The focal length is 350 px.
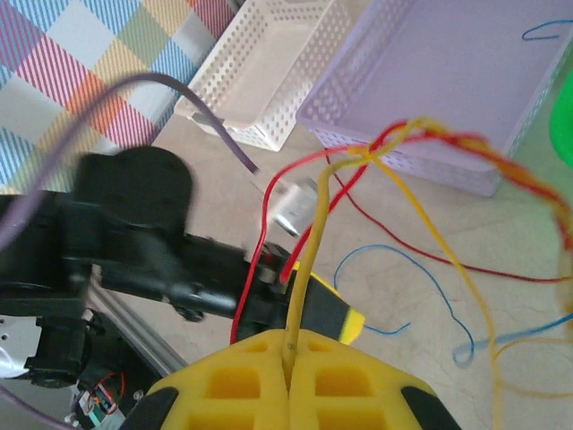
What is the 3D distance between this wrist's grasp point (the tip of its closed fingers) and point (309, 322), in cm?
15.4

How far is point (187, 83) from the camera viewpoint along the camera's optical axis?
837 mm

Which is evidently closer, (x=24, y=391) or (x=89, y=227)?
(x=89, y=227)

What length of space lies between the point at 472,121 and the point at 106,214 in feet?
1.40

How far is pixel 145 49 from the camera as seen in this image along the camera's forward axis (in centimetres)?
73.8

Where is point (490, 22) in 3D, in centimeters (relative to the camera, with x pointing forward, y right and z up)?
(48.0, 28.6, 26.6)

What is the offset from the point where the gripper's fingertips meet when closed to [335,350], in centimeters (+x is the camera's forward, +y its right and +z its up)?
(-1.5, 1.0, 0.5)

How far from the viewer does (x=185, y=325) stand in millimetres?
510

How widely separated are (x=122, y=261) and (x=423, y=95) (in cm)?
44.1

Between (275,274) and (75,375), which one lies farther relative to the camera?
(75,375)

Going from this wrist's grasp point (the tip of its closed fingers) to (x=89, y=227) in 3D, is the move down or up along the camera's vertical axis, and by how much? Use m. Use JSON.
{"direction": "up", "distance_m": 0.029}

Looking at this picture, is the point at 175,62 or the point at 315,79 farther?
the point at 175,62

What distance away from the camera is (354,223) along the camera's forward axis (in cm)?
45.3

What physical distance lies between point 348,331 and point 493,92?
36.9 centimetres

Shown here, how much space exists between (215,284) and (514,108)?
0.40 metres

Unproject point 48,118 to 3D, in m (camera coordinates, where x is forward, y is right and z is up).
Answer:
(0.644, -0.432, 0.180)

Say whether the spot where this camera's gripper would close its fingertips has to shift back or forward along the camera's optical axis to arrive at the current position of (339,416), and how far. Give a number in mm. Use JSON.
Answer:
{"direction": "back", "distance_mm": 34}

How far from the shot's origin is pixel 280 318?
241 millimetres

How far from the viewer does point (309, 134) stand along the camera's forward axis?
1.818 feet

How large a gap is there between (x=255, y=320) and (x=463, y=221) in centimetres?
27.3

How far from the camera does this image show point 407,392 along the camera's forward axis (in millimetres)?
62

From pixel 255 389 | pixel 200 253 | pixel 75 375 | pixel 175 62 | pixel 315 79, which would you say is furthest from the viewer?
pixel 175 62

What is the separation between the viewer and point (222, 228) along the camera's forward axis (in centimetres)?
55.6

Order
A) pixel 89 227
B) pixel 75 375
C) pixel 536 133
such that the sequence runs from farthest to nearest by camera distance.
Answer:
pixel 75 375 > pixel 536 133 > pixel 89 227

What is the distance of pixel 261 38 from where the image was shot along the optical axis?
0.70 meters

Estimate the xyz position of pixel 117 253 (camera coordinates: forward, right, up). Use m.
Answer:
(0.208, -0.098, -0.022)
